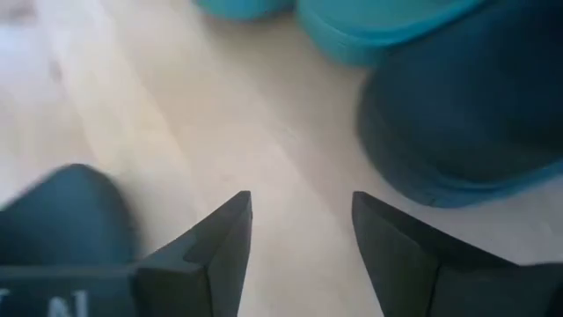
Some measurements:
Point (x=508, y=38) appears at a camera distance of 116 millimeters.
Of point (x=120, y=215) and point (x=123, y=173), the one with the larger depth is point (x=123, y=173).
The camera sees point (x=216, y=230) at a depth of 71 millimeters.
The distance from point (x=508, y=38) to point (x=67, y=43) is 284 millimeters.
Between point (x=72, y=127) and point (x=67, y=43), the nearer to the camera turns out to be point (x=72, y=127).
